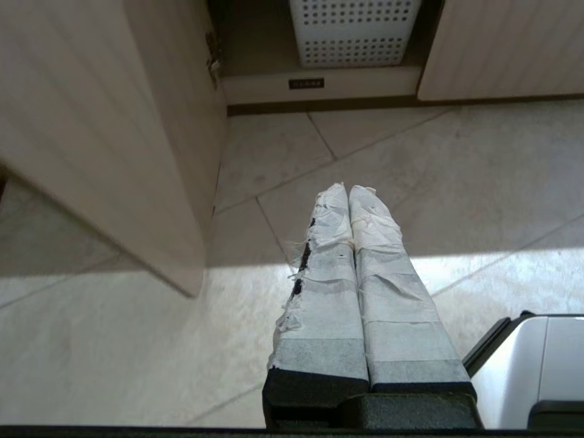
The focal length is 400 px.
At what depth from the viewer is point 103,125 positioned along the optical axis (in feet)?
1.272

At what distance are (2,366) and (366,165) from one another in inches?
29.89

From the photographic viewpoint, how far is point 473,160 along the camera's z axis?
2.610 feet

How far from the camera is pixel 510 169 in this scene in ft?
2.558

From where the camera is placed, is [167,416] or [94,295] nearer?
[167,416]

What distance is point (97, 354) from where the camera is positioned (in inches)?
27.36

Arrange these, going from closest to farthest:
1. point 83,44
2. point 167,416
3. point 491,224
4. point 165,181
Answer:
point 83,44
point 165,181
point 167,416
point 491,224

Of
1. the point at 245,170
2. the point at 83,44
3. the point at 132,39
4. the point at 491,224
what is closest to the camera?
the point at 83,44

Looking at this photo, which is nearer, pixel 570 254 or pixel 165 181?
pixel 165 181

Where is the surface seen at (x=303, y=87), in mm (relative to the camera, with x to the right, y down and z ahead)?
(24, -265, 801)

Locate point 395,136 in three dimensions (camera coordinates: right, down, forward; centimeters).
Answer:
(22.2, -17.6, 83.5)

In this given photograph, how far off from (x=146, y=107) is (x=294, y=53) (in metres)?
0.461

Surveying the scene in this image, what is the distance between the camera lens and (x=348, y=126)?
85.5cm

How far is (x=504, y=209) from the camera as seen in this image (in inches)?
29.34

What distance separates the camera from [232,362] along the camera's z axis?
67.6cm

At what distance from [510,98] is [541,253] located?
0.363 metres

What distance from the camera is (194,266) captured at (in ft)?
2.123

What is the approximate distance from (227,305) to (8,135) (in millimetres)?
497

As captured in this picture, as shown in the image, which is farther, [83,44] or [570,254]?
[570,254]

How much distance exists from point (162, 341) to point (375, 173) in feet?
1.685

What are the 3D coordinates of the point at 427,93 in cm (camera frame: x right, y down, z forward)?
(27.7, -25.4, 78.8)

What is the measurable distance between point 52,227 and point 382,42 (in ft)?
2.448

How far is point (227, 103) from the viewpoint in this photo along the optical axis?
0.829 m
